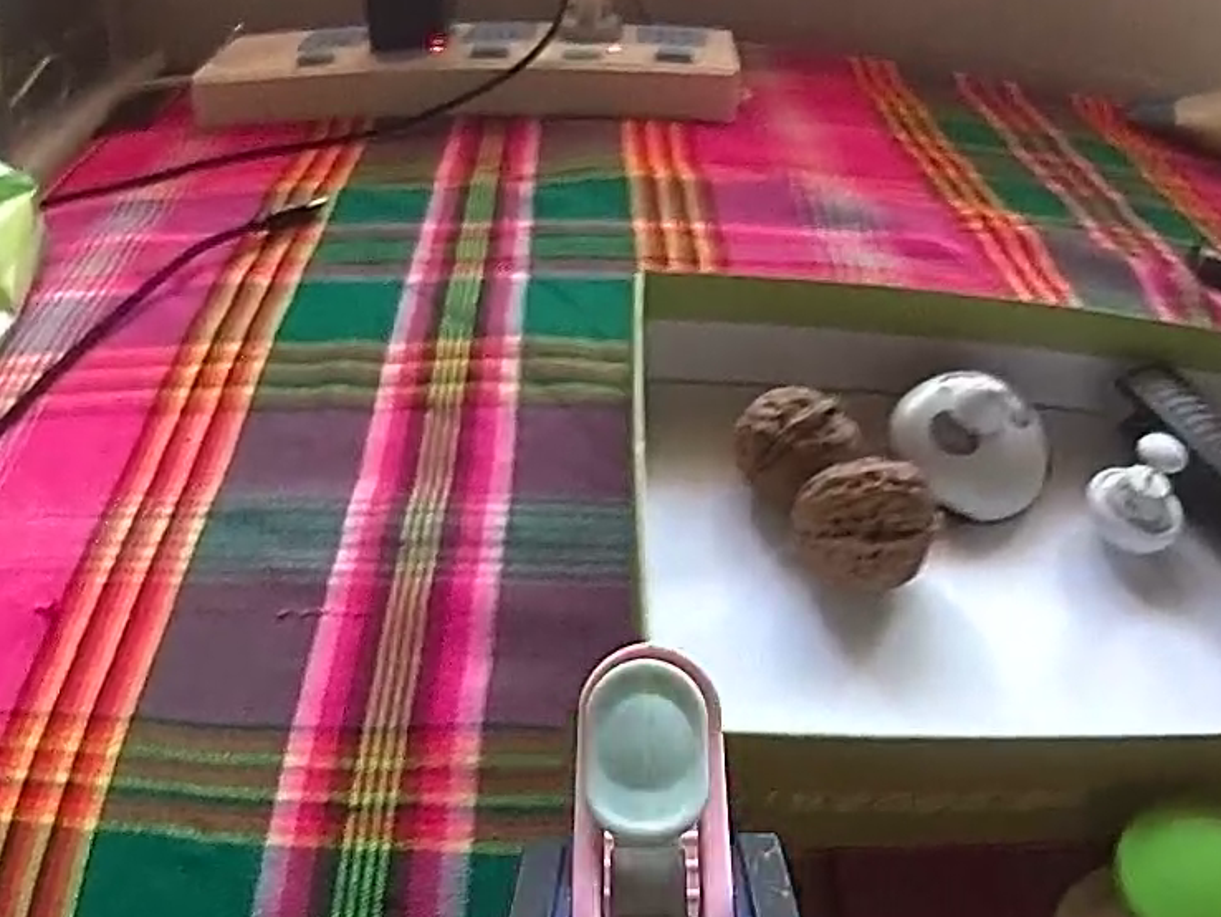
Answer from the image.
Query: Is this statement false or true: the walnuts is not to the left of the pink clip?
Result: true
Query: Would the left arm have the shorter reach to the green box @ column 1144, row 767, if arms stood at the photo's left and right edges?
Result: no
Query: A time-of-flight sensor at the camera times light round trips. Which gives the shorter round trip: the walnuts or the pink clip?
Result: the pink clip
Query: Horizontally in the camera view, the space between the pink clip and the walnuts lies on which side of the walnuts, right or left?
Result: left
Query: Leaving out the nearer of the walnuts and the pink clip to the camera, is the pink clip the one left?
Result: no
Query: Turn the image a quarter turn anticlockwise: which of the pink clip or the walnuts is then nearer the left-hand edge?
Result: the walnuts
